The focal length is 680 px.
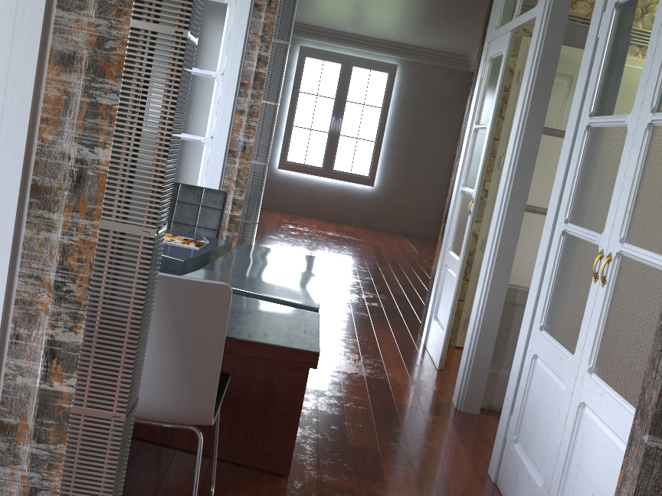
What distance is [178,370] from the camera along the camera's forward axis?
186 centimetres

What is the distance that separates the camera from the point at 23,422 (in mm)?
1453

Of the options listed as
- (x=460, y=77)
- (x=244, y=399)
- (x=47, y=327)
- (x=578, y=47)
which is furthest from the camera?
(x=460, y=77)

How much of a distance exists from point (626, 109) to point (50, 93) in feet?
6.29

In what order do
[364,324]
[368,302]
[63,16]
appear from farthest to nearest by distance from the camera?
[368,302]
[364,324]
[63,16]

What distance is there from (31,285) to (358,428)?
7.19 ft

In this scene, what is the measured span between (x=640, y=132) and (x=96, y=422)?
185 centimetres

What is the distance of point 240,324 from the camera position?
2.34 m

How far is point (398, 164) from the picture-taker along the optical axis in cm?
1103

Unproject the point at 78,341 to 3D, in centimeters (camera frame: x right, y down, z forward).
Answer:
(-52, 19, 143)

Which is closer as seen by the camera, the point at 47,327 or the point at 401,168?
the point at 47,327

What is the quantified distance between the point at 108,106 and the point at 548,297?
2.02 metres

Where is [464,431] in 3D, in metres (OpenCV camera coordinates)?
(0.69, 0.94, 3.52)

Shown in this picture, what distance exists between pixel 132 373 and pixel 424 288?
5728 mm

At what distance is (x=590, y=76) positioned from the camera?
272 cm

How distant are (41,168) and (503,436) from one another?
2.31m

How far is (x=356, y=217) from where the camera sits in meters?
11.2

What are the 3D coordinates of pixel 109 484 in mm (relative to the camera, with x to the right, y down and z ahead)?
(-465, 495, 1454)

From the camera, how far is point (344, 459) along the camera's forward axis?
2.96 meters

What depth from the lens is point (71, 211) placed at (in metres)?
1.38

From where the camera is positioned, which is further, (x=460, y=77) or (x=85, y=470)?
(x=460, y=77)

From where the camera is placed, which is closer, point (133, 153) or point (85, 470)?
point (133, 153)

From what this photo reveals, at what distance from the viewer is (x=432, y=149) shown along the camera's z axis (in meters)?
11.0
